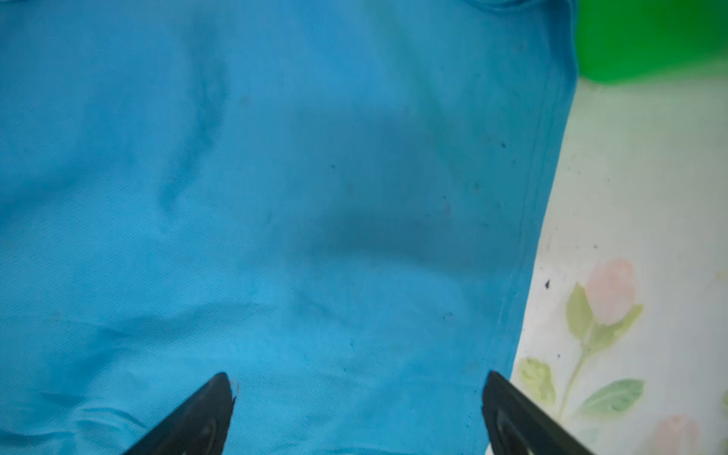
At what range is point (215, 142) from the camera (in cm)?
15.3

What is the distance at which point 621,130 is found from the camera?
173mm

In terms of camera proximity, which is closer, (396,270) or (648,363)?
(396,270)

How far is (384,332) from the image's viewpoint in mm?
176

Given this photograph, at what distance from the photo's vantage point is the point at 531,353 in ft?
0.611

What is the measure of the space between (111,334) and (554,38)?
332 millimetres

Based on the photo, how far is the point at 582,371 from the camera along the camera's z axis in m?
0.191

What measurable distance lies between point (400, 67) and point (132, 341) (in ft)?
0.765

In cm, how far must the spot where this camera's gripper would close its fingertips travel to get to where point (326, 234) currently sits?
9.1

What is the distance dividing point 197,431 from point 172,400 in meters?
0.130

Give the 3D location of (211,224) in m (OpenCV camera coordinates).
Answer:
(-0.091, -0.009, 0.159)

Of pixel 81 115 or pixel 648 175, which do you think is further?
pixel 648 175

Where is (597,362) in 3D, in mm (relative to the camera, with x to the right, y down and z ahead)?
(180, 85, 191)

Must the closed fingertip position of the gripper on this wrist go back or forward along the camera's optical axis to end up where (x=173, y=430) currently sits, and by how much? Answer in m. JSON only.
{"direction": "back", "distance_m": 0.029}

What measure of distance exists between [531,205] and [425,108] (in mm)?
95

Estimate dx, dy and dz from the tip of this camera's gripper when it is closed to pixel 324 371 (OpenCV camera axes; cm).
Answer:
(-2.1, 3.4, 8.1)

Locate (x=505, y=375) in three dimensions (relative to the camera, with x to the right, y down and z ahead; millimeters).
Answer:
(108, 93, 186)

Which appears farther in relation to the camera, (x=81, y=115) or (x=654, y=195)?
(x=654, y=195)

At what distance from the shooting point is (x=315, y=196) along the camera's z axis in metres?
0.162

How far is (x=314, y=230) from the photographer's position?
16.5cm

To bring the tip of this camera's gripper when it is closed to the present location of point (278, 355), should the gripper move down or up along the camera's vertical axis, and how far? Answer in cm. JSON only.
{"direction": "down", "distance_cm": 2.2}

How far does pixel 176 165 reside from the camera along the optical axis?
6.02 inches

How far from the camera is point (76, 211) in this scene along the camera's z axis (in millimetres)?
151

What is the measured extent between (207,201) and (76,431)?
163 millimetres

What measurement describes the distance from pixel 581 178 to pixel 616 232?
4.6cm
